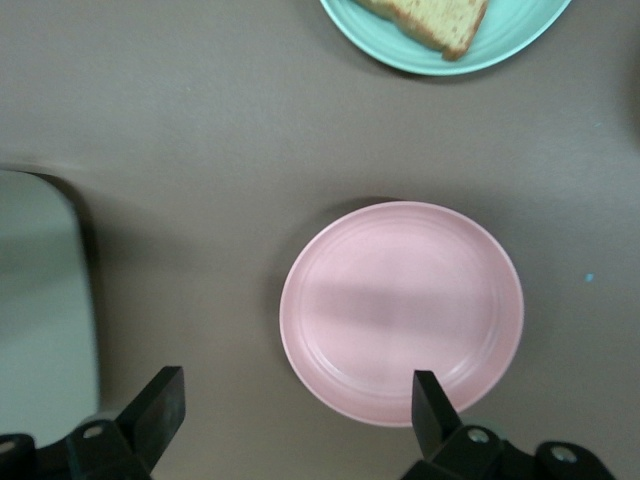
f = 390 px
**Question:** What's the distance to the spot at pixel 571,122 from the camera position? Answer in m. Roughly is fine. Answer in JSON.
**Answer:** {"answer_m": 0.30}

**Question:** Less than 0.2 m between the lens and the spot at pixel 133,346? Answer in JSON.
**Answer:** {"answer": false}

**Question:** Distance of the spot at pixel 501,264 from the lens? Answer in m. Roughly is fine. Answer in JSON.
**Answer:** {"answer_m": 0.31}

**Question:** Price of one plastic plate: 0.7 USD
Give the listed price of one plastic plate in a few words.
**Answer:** 0.7 USD

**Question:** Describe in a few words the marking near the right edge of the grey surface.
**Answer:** A small blue speck

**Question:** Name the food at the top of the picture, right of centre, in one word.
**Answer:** Bread

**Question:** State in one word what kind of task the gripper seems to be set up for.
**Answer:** Serving

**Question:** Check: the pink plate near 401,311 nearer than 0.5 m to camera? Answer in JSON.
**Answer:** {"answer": true}

